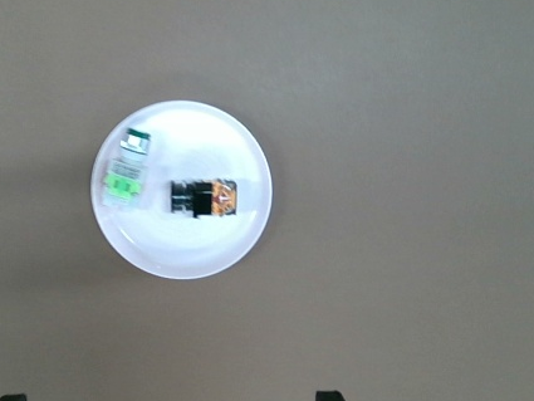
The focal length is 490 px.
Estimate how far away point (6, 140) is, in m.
0.51
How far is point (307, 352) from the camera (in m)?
0.56
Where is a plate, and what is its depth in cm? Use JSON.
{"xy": [189, 249], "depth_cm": 53.0}
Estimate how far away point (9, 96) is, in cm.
49.8
